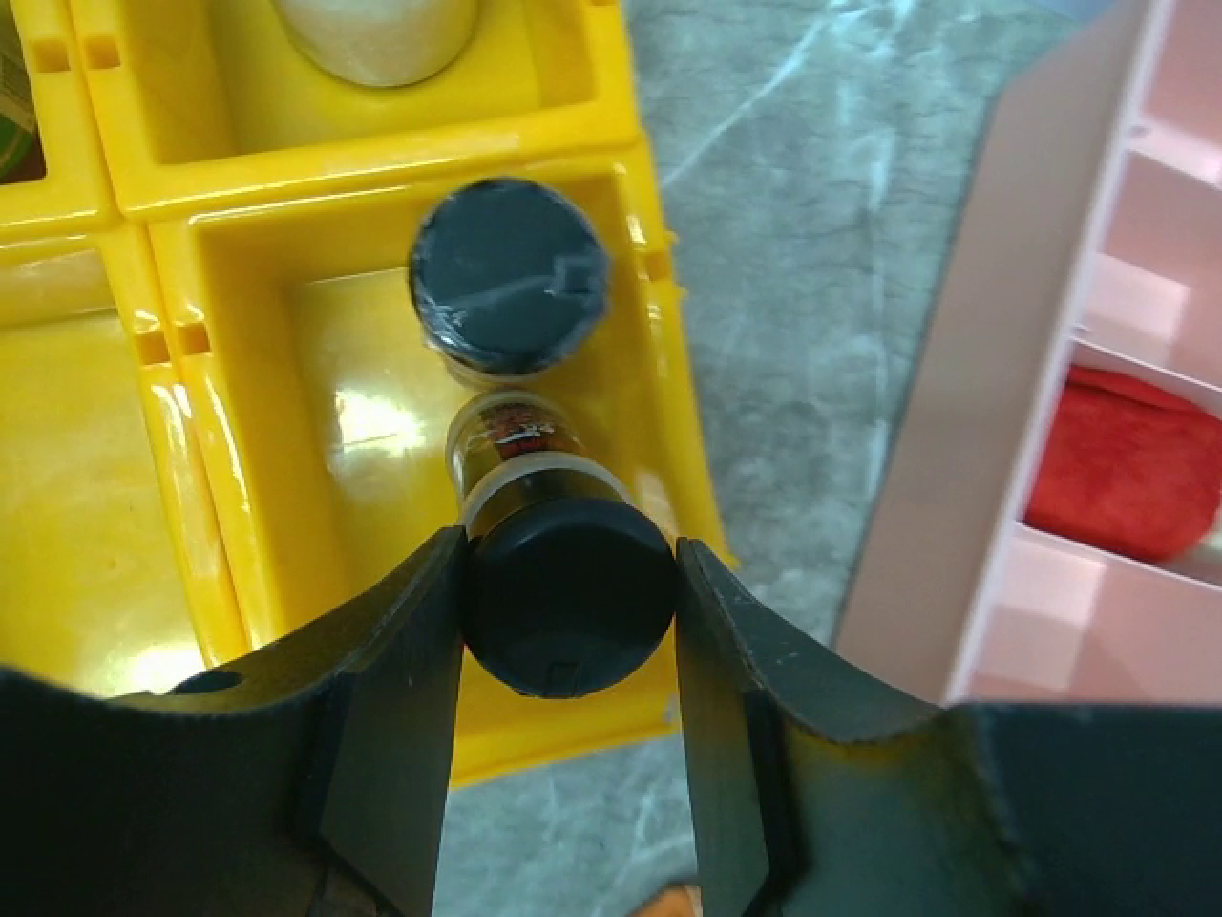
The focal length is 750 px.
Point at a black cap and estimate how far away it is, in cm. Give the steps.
Pixel: (506, 268)
Edge pixels: (464, 188), (552, 364)
Apparent size = sqrt((552 - 464)^2 + (364 - 188)^2) = 197 px
Real size ≈ 3.9 cm
Depth = focal length * real size / apparent size = 750 * 3.9 / 197 = 14.8 cm
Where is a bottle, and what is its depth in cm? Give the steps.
Pixel: (375, 42)
Edge pixels: (294, 43), (466, 43)
Apparent size = 466 - 294 = 172 px
Real size ≈ 5.2 cm
Depth = focal length * real size / apparent size = 750 * 5.2 / 172 = 22.7 cm
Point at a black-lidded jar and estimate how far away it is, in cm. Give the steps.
Pixel: (569, 593)
Edge pixels: (473, 549), (661, 533)
Apparent size = sqrt((661 - 473)^2 + (549 - 533)^2) = 189 px
Real size ≈ 3.4 cm
Depth = focal length * real size / apparent size = 750 * 3.4 / 189 = 13.5 cm
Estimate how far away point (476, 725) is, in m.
0.226
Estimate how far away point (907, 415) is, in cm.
27.9
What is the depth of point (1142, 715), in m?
0.033
